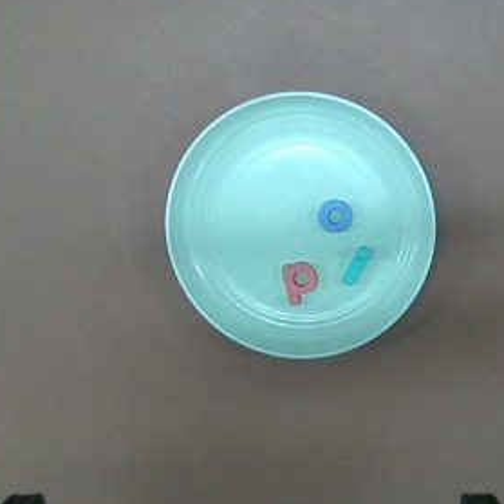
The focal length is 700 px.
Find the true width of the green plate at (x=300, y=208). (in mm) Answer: 195 millimetres.
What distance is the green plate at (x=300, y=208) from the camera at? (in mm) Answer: 524 millimetres.
